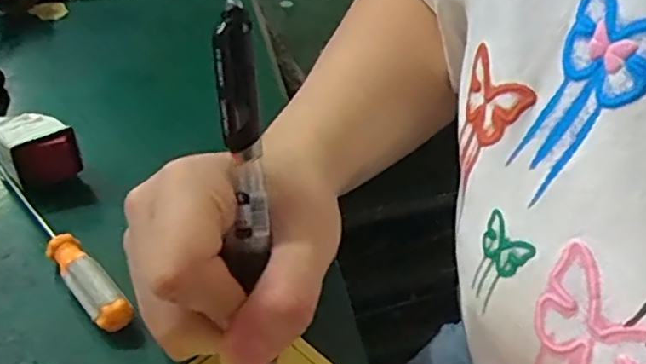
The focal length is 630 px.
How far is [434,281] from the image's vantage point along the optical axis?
0.74 metres

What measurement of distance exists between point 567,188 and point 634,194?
20 millimetres

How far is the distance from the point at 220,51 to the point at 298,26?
489 mm

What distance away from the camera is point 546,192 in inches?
8.03

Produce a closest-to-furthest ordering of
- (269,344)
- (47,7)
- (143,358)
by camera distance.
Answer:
(269,344)
(143,358)
(47,7)

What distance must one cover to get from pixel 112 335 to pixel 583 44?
20.0cm

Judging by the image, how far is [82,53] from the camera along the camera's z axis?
0.43m

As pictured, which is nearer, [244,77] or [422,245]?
[244,77]

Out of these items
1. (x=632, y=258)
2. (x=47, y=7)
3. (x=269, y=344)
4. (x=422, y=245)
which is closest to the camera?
(x=632, y=258)

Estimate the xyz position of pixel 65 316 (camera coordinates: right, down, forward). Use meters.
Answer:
(-0.106, 0.056, 0.255)

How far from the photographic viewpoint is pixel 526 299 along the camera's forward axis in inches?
8.11

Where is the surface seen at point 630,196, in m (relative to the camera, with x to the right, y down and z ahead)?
(0.086, 0.004, 0.184)

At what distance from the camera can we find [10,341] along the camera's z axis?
0.24 m

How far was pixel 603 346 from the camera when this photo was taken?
0.609 ft

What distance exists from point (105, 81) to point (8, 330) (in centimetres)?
20.4

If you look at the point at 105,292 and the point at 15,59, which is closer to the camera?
the point at 105,292

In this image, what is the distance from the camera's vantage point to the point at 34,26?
1.440 feet

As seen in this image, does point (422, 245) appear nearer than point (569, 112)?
No

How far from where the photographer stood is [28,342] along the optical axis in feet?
0.79

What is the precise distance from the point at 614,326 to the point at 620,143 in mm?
52

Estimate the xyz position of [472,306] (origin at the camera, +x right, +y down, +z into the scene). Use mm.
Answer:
(54, 45, 233)

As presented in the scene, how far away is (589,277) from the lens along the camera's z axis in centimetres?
19.0

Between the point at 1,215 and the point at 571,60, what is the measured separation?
255 mm
